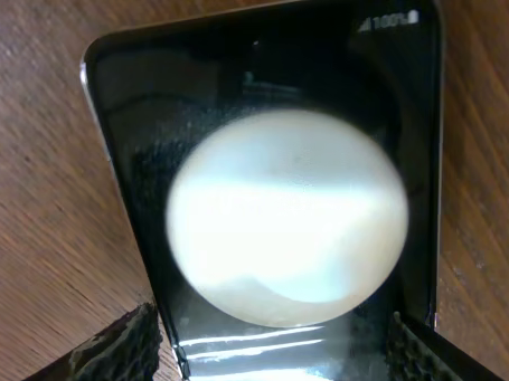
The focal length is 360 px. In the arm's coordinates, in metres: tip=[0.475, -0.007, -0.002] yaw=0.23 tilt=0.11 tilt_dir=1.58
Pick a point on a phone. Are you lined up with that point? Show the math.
Phone: at (339, 57)
Going straight down, the gripper lands at: (275, 326)
Offset right in the image: about 0.013 m
Offset up in the image: about 0.067 m
Image right, in the arm's axes = (cos(yaw), sin(yaw)) = (cos(0.23), sin(0.23)) = (0.974, 0.228)
Image up, in the arm's axes = (-sin(yaw), cos(yaw)) = (-0.228, 0.974)
Move = offset right * image right + offset up * image up = 0.013 * (0.974, 0.228) + 0.067 * (-0.228, 0.974) = (-0.003, 0.068) m
New position = tip + move = (0.475, -0.007) + (-0.003, 0.068) = (0.472, 0.061) m
Length of the move = sqrt((-0.003)^2 + 0.068^2) = 0.068 m
Lined up (within 0.02 m)? 0.068 >= 0.02, so no
